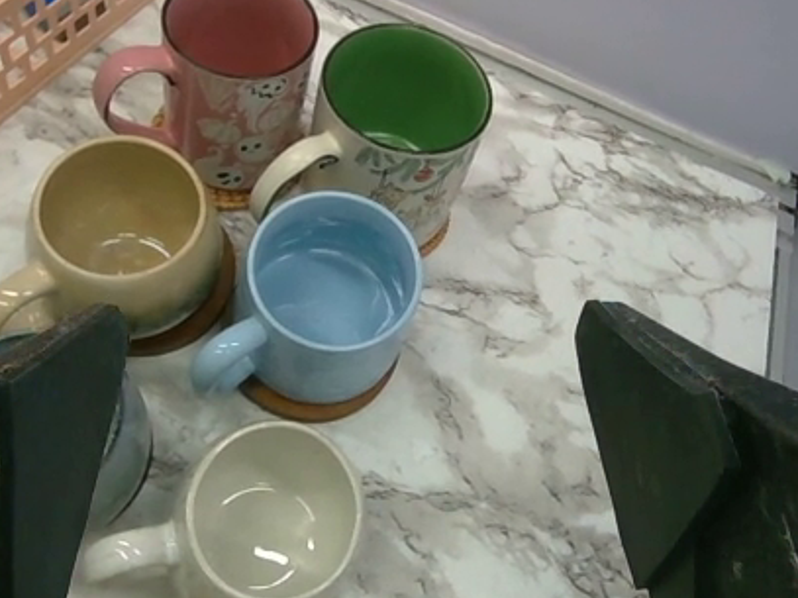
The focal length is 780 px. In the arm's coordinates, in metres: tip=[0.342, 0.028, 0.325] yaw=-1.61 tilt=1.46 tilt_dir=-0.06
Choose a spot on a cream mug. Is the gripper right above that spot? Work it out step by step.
Cream mug: at (257, 540)
Where the gripper would land: (240, 566)
Gap right in the image ~ 0.007 m
Gap up in the image ~ 0.014 m
Image right, in the arm's axes = (cos(yaw), sin(yaw)) = (cos(-1.61), sin(-1.61)) = (-0.039, -0.999)
Image up, in the arm's axes = (-sin(yaw), cos(yaw)) = (0.999, -0.039)
Move = gap right * image right + gap up * image up = 0.007 * (-0.039, -0.999) + 0.014 * (0.999, -0.039) = (0.014, -0.008) m
Target = tip + move = (0.342, 0.028) + (0.014, -0.008) = (0.356, 0.020) m
Distance to move = sqrt(0.014**2 + (-0.008)**2) = 0.016 m
Lined up (within 0.02 m)? 0.016 < 0.02, so yes
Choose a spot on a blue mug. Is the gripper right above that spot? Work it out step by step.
Blue mug: at (328, 295)
Where the gripper would land: (240, 566)
Gap right in the image ~ 0.039 m
Gap up in the image ~ 0.157 m
Image right, in the arm's axes = (cos(yaw), sin(yaw)) = (cos(-1.61), sin(-1.61)) = (-0.039, -0.999)
Image up, in the arm's axes = (-sin(yaw), cos(yaw)) = (0.999, -0.039)
Move = gap right * image right + gap up * image up = 0.039 * (-0.039, -0.999) + 0.157 * (0.999, -0.039) = (0.155, -0.045) m
Target = tip + move = (0.342, 0.028) + (0.155, -0.045) = (0.497, -0.017) m
Distance to move = sqrt(0.155**2 + (-0.045)**2) = 0.161 m
Lined up (within 0.02 m)? 0.161 >= 0.02, so no
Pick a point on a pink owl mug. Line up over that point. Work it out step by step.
Pink owl mug: at (222, 20)
Where the gripper would land: (240, 566)
Gap right in the image ~ -0.043 m
Gap up in the image ~ 0.282 m
Image right, in the arm's axes = (cos(yaw), sin(yaw)) = (cos(-1.61), sin(-1.61)) = (-0.039, -0.999)
Image up, in the arm's axes = (-sin(yaw), cos(yaw)) = (0.999, -0.039)
Move = gap right * image right + gap up * image up = -0.043 * (-0.039, -0.999) + 0.282 * (0.999, -0.039) = (0.283, 0.032) m
Target = tip + move = (0.342, 0.028) + (0.283, 0.032) = (0.625, 0.060) m
Distance to move = sqrt(0.283**2 + 0.032**2) = 0.285 m
Lined up before moving (within 0.02 m)? 0.285 >= 0.02, so no
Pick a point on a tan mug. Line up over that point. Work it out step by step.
Tan mug: at (122, 236)
Where the gripper would land: (240, 566)
Gap right in the image ~ -0.087 m
Gap up in the image ~ 0.179 m
Image right, in the arm's axes = (cos(yaw), sin(yaw)) = (cos(-1.61), sin(-1.61)) = (-0.039, -0.999)
Image up, in the arm's axes = (-sin(yaw), cos(yaw)) = (0.999, -0.039)
Move = gap right * image right + gap up * image up = -0.087 * (-0.039, -0.999) + 0.179 * (0.999, -0.039) = (0.182, 0.080) m
Target = tip + move = (0.342, 0.028) + (0.182, 0.080) = (0.524, 0.108) m
Distance to move = sqrt(0.182**2 + 0.080**2) = 0.199 m
Lined up before moving (within 0.02 m)? 0.199 >= 0.02, so no
